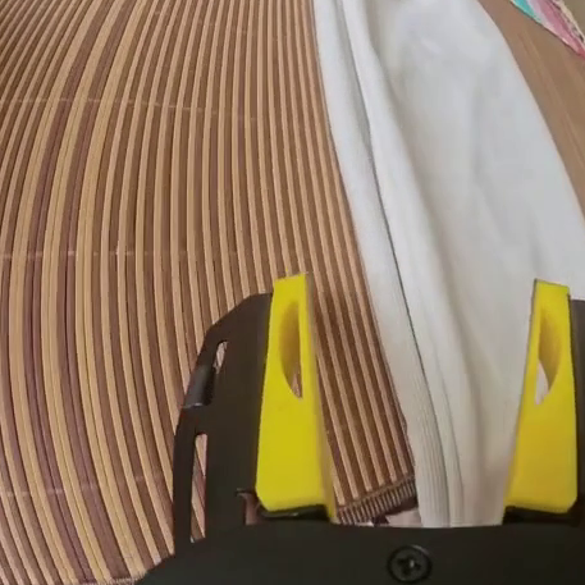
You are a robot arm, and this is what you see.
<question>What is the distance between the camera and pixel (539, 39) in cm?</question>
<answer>Looks like 52.1 centimeters.</answer>
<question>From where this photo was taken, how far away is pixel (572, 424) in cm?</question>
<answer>Roughly 5.7 centimeters from the viewpoint.</answer>
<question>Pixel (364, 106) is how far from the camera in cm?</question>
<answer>Approximately 22.2 centimeters.</answer>
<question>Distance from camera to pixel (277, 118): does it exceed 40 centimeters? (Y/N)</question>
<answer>N</answer>
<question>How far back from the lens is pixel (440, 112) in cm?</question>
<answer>I'd say 24.7 centimeters.</answer>
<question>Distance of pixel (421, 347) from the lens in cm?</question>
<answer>Maybe 18.1 centimeters.</answer>
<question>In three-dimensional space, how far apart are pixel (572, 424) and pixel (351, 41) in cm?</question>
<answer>28.1 centimeters</answer>
